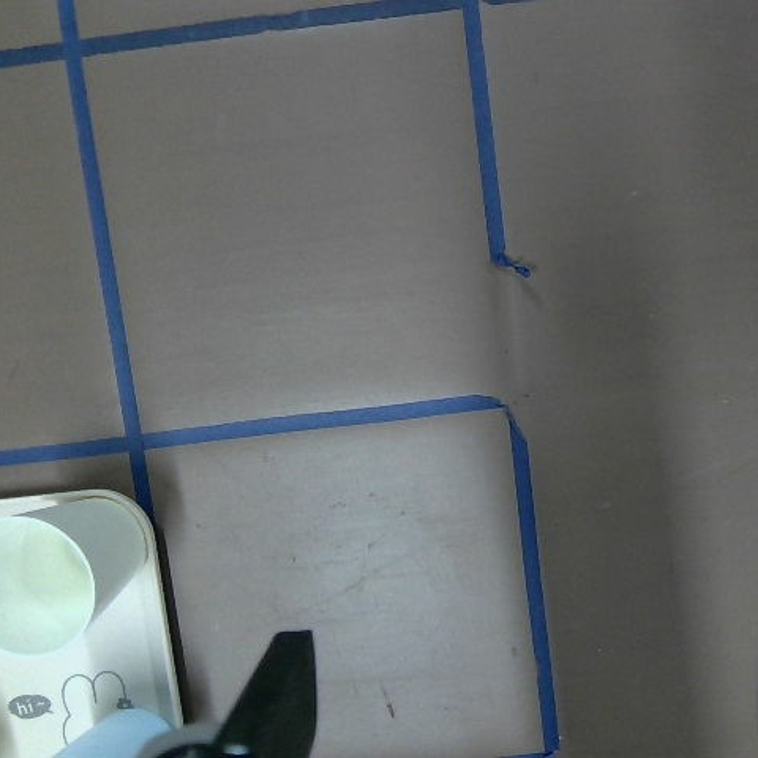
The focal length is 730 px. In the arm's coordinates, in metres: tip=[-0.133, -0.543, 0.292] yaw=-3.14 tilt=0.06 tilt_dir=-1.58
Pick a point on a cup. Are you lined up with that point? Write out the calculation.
Cup: at (54, 564)
Going straight down, the gripper lands at: (512, 449)
Offset right in the picture ≈ -0.293 m
Offset up in the picture ≈ -0.070 m
Picture right, in the arm's axes = (cos(yaw), sin(yaw)) = (cos(-3.14), sin(-3.14)) = (-1.000, -0.002)
Picture up, in the arm's axes = (-sin(yaw), cos(yaw)) = (0.002, -1.000)
Move = offset right * picture right + offset up * picture up = -0.293 * (-1.000, -0.002) + (-0.070) * (0.002, -1.000) = (0.293, 0.071) m
New position = tip + move = (-0.133, -0.543) + (0.293, 0.071) = (0.160, -0.472) m
Distance to move = sqrt(0.293^2 + 0.071^2) = 0.301 m
Lined up (within 0.02 m)? 0.301 >= 0.02, so no
